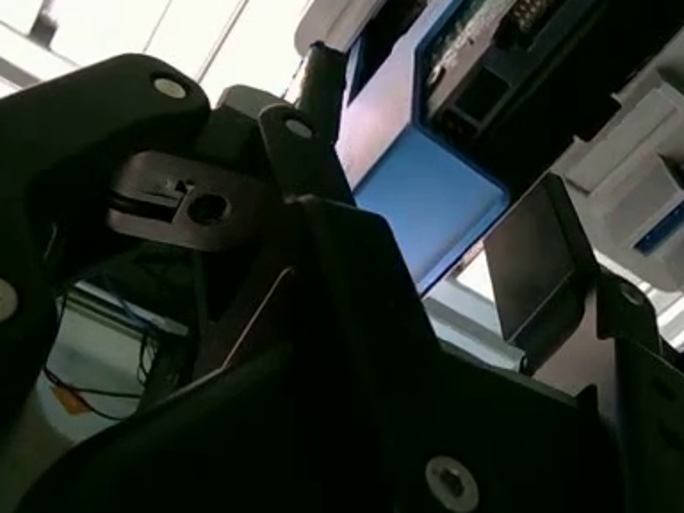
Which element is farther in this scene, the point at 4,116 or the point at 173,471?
the point at 4,116

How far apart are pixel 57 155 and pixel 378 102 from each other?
0.238 feet

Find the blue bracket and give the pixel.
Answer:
(435, 200)

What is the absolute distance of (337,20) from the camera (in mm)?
245

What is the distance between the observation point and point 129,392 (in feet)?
4.601

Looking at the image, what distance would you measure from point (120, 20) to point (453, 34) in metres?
0.182

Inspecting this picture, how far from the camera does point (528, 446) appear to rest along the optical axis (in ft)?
0.270

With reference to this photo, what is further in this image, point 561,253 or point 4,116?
point 561,253

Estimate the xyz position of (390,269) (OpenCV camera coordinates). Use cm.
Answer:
(0.6, 0.2, 8.9)

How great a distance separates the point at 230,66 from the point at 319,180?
186mm

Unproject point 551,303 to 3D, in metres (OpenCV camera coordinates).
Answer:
(0.038, 0.009, 0.128)

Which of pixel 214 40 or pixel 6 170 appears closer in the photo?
pixel 6 170

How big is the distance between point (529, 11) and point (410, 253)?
0.048 meters

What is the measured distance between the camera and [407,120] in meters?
0.116

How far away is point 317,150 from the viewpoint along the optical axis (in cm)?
11.4

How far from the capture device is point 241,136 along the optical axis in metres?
0.115

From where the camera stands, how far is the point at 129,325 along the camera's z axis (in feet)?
4.235

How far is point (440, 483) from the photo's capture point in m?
0.068
